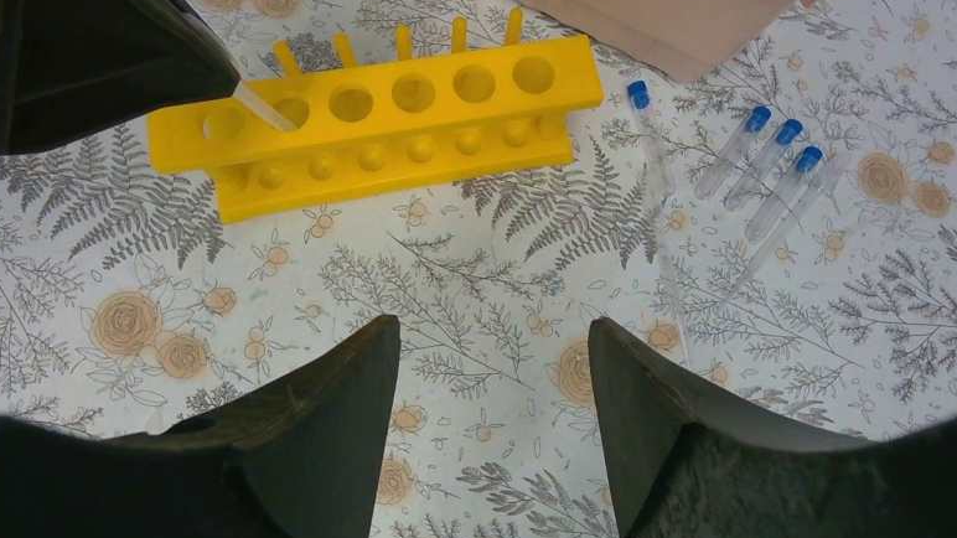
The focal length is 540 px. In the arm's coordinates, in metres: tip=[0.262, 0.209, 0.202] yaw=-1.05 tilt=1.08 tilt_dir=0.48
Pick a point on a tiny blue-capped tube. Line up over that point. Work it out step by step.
Tiny blue-capped tube: at (744, 134)
Spot straight below the gripper: (473, 356)
Gap right in the picture ≈ 0.195 m
Gap up in the picture ≈ 0.158 m
Picture right, in the arm's axes = (cos(yaw), sin(yaw)) = (cos(-1.05), sin(-1.05)) = (0.498, -0.867)
Picture up, in the arm's axes = (-sin(yaw), cos(yaw)) = (0.867, 0.498)
Move = gap right * picture right + gap up * picture up = 0.195 * (0.498, -0.867) + 0.158 * (0.867, 0.498) = (0.234, -0.090) m
Target = tip + move = (0.262, 0.209) + (0.234, -0.090) = (0.496, 0.119) m
Distance to move = sqrt(0.234^2 + (-0.090)^2) = 0.251 m
Lined up to begin with (within 0.02 m)? 0.251 >= 0.02, so no
